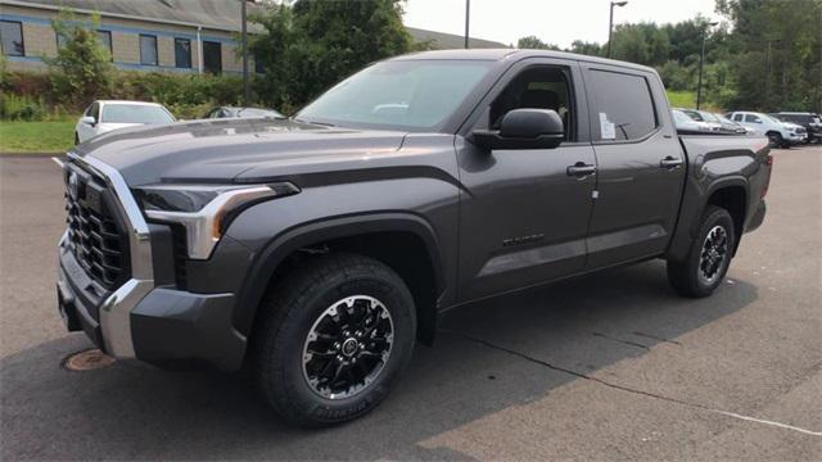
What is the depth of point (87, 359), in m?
3.998
